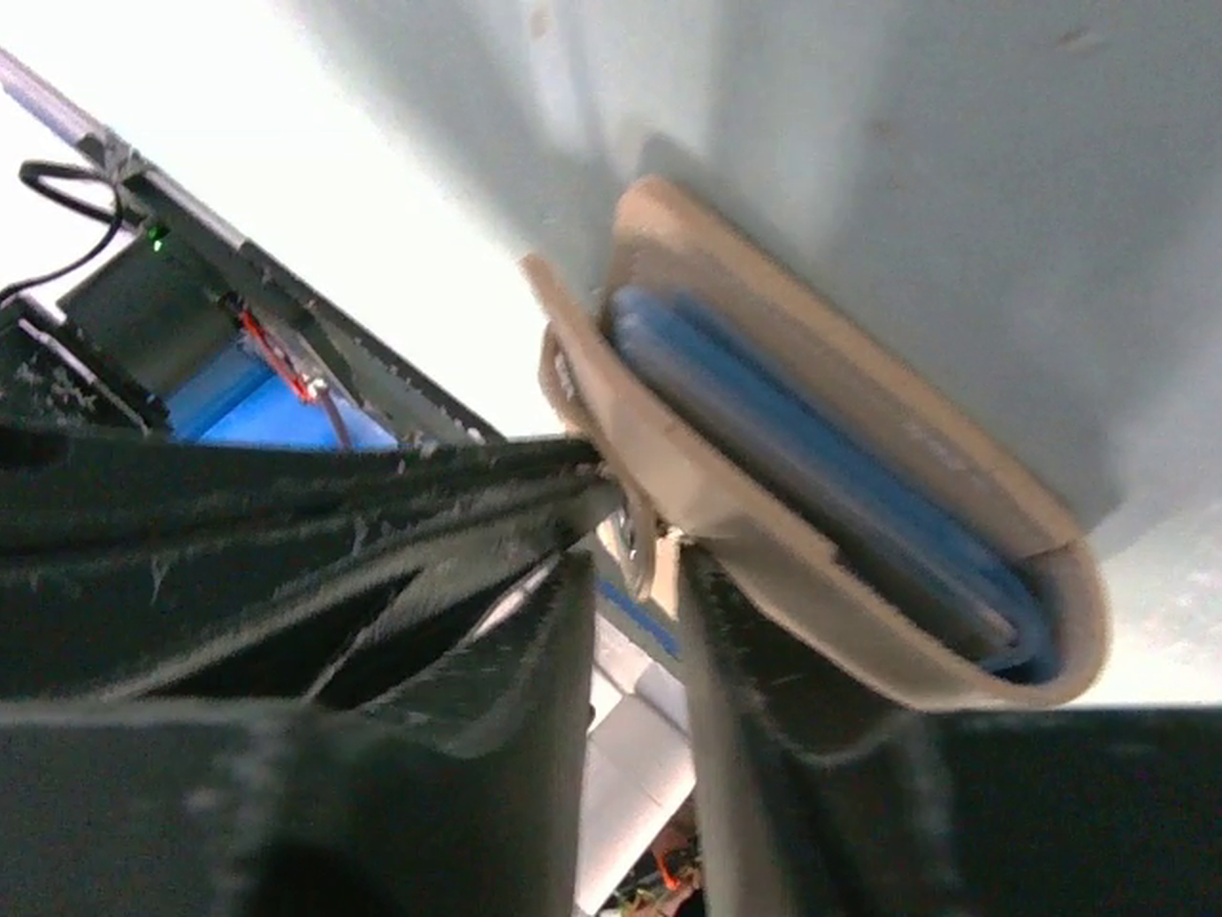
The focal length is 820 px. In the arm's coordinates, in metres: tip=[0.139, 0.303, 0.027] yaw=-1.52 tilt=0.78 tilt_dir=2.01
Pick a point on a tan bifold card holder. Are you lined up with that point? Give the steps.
Tan bifold card holder: pixel (682, 253)
Going straight down, the gripper lands at: (703, 488)
Offset right in the picture: about -0.004 m
Offset up in the picture: about 0.072 m
Picture right, in the arm's axes = (cos(yaw), sin(yaw)) = (cos(-1.52), sin(-1.52)) = (0.051, -0.999)
Picture up, in the arm's axes = (-sin(yaw), cos(yaw)) = (0.999, 0.051)
Move = offset right * picture right + offset up * picture up = -0.004 * (0.051, -0.999) + 0.072 * (0.999, 0.051) = (0.072, 0.008) m
Target = tip + move = (0.139, 0.303) + (0.072, 0.008) = (0.211, 0.311) m
Distance to move = sqrt(0.072^2 + 0.008^2) = 0.072 m
Lined up (within 0.02 m)? 0.072 >= 0.02, so no
